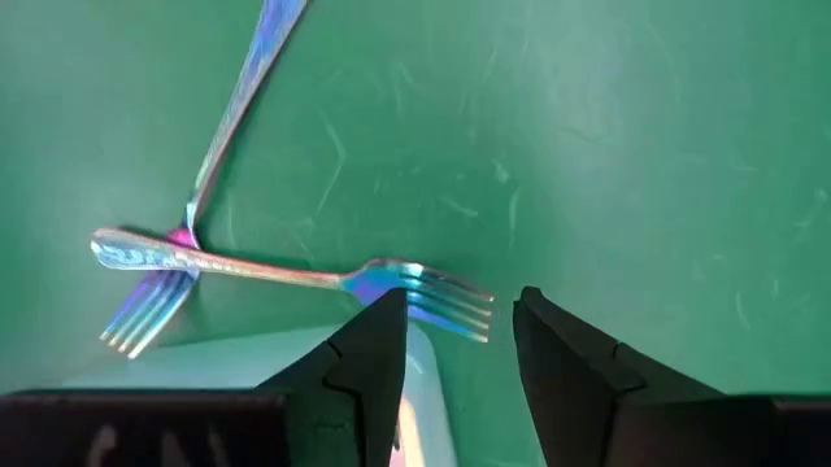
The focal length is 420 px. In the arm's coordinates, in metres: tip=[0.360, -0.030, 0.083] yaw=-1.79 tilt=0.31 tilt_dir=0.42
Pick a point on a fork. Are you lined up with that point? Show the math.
Fork: pixel (446, 304)
Going straight down, the gripper lands at: (476, 257)
Error right in the picture ≈ -0.013 m
Error up in the picture ≈ -0.022 m
Picture right, in the arm's axes = (cos(yaw), sin(yaw)) = (cos(-1.79), sin(-1.79)) = (-0.217, -0.976)
Picture up, in the arm's axes = (-sin(yaw), cos(yaw)) = (0.976, -0.217)
Move = error right * picture right + error up * picture up = -0.013 * (-0.217, -0.976) + (-0.022) * (0.976, -0.217) = (-0.019, 0.017) m
Target = tip + move = (0.360, -0.030) + (-0.019, 0.017) = (0.341, -0.013) m
Length of the move = sqrt((-0.019)^2 + 0.017^2) = 0.025 m
Lined up (within 0.02 m)? 0.025 >= 0.02, so no
